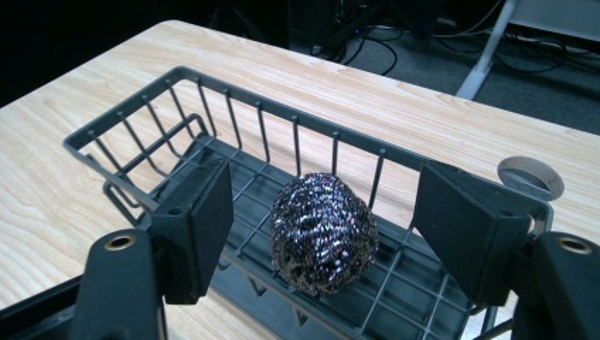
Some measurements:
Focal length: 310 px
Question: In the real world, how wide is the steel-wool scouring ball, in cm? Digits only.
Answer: 4.9

